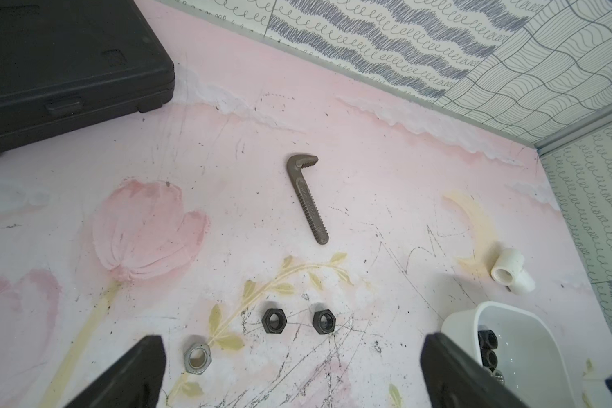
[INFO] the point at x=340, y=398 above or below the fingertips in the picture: Below.
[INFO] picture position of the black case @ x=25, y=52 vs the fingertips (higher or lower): Higher.
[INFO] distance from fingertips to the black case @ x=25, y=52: 14.9 inches.
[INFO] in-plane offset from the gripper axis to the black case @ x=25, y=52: 10.8 inches left, 3.3 inches up.
